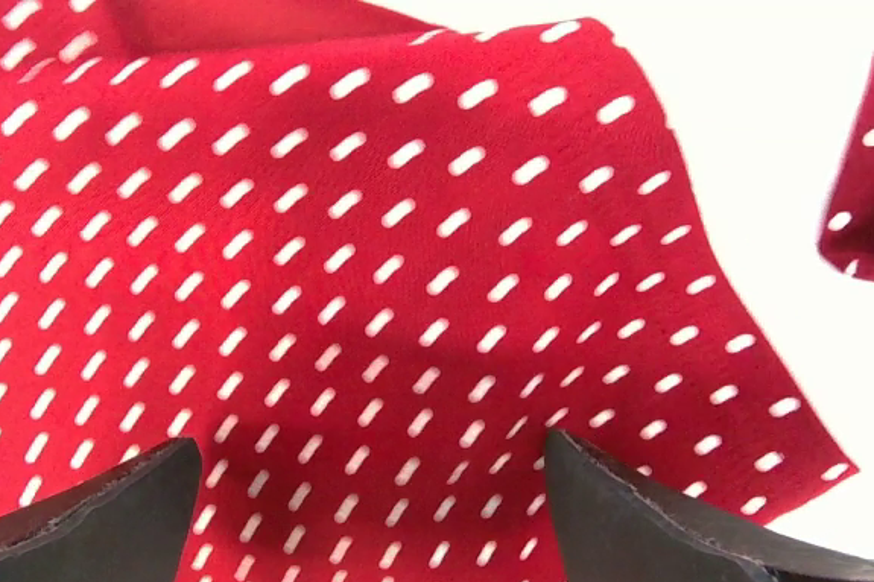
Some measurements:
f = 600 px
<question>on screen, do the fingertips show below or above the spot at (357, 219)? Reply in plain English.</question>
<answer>In the frame, the fingertips are below the spot at (357, 219).</answer>
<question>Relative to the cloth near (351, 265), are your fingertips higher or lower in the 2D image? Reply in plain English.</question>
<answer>The fingertips are lower in the 2D image.</answer>
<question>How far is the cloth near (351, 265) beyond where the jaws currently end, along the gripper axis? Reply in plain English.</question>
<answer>The forward distance from the fingertips along the gripper's axis to the cloth near (351, 265) is 23 millimeters.</answer>
